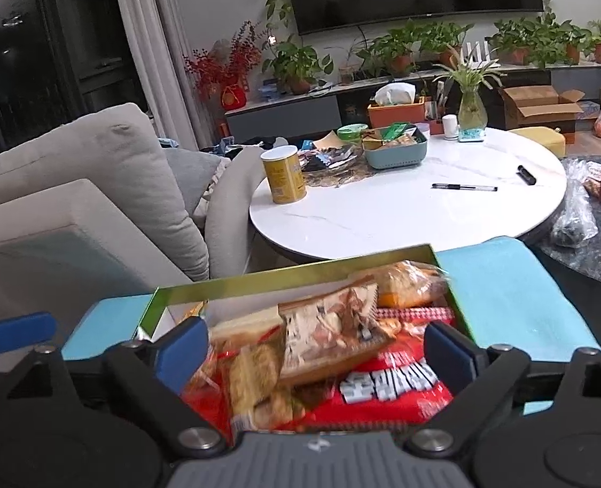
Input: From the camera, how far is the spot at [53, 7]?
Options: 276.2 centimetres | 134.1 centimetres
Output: 134.1 centimetres
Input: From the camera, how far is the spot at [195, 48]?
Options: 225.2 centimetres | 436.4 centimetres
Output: 225.2 centimetres
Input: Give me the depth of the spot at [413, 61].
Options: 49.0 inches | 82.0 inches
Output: 82.0 inches
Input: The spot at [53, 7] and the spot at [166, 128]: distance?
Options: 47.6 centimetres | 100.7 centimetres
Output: 100.7 centimetres
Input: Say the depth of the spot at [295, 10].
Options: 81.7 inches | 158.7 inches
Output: 81.7 inches
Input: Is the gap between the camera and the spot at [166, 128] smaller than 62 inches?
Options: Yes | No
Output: No
